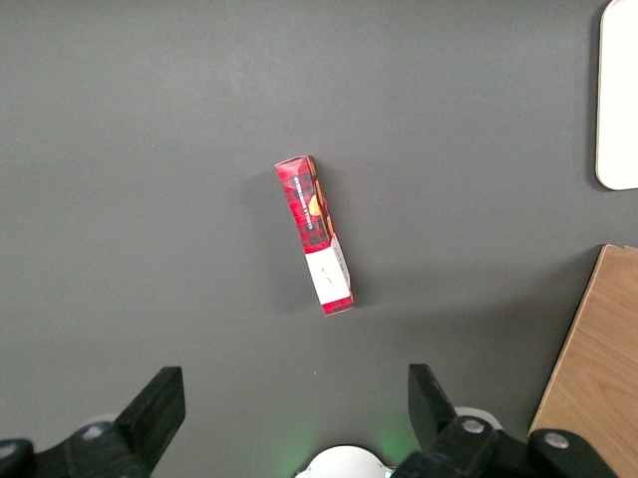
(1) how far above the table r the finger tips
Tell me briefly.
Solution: The drop is 44.3 cm.
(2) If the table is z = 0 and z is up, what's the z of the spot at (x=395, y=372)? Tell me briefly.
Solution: Its height is 0.0 cm.
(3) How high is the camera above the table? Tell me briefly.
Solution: It's 59.2 cm up.
